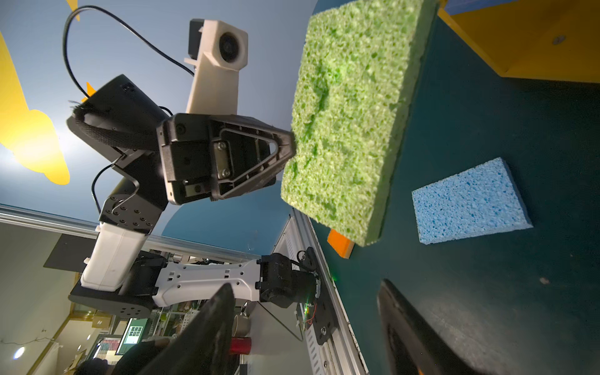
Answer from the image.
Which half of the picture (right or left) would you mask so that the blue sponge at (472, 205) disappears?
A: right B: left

A: right

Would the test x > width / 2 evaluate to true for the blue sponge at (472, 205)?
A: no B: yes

B: yes

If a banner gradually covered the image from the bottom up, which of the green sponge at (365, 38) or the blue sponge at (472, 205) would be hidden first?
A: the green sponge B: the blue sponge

B: the blue sponge

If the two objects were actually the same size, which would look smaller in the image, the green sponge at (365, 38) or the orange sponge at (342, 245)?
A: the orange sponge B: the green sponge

A: the orange sponge

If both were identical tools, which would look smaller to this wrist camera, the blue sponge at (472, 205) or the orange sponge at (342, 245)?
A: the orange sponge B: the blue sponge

A: the orange sponge

